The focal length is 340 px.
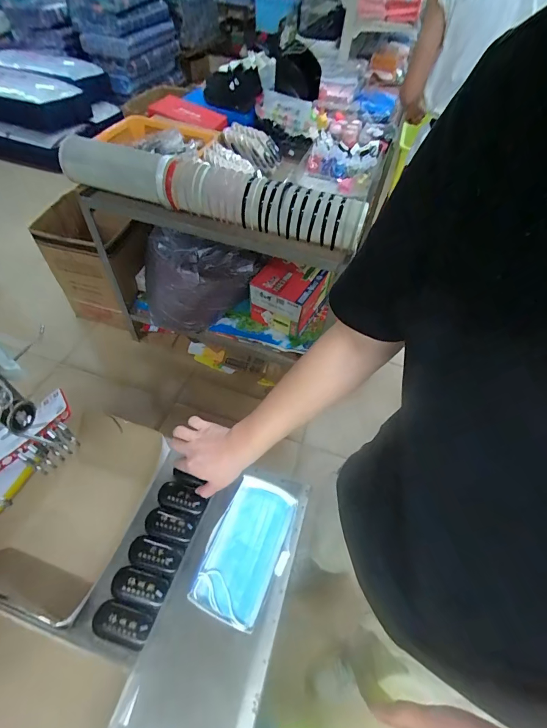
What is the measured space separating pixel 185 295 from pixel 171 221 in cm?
32.7

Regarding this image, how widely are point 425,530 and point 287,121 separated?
1.81 m

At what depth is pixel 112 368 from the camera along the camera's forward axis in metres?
1.82

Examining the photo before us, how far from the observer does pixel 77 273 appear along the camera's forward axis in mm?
1531

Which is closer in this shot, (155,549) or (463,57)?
(155,549)

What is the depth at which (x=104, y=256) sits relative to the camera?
1.46 metres

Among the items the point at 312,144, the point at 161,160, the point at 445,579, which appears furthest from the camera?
the point at 312,144

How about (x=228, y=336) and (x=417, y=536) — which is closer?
(x=417, y=536)

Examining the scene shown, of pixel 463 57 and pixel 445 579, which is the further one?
pixel 463 57

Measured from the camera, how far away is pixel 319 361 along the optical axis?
0.45 meters

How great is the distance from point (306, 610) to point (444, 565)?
0.98 m

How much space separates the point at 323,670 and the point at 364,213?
1414 millimetres

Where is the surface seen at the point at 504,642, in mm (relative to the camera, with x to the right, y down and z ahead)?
(251, 304, 374)

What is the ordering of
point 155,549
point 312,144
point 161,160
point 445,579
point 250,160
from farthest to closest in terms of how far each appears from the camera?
point 312,144 > point 250,160 > point 161,160 > point 155,549 > point 445,579

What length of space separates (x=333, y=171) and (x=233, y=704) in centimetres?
159.0

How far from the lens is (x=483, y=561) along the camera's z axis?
411 millimetres

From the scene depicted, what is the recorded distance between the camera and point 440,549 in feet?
1.43

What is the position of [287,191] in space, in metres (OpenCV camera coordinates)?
(0.042, -0.506, 1.009)

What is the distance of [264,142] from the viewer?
1.40m

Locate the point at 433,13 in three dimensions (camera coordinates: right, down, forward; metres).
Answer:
(0.540, -1.187, 1.163)

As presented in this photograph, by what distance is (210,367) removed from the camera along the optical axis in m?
1.71

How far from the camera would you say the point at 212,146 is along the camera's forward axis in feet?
4.07

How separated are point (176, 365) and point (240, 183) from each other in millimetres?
900
